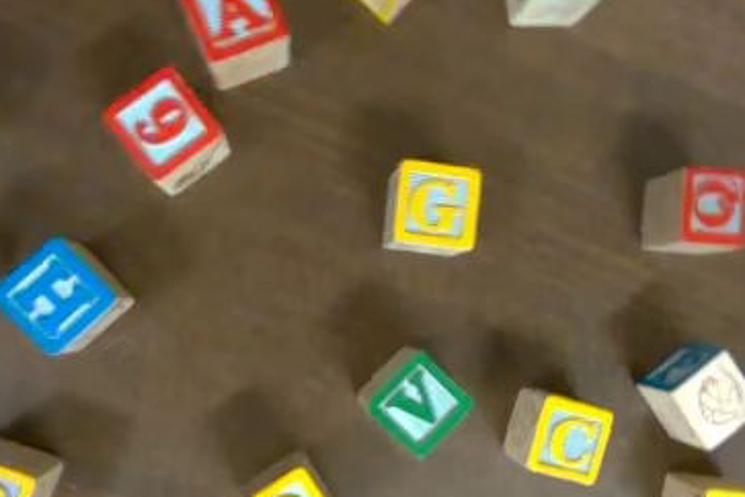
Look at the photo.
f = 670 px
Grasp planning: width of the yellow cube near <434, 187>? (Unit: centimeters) It's about 3.3 centimeters across.
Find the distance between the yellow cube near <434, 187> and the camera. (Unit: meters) Depth: 0.246 meters.
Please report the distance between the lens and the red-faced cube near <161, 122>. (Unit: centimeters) 23.1 centimeters.
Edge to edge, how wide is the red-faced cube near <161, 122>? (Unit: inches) 1.2 inches
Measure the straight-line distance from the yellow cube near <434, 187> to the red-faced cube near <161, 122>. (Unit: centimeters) Around 9.9 centimeters.
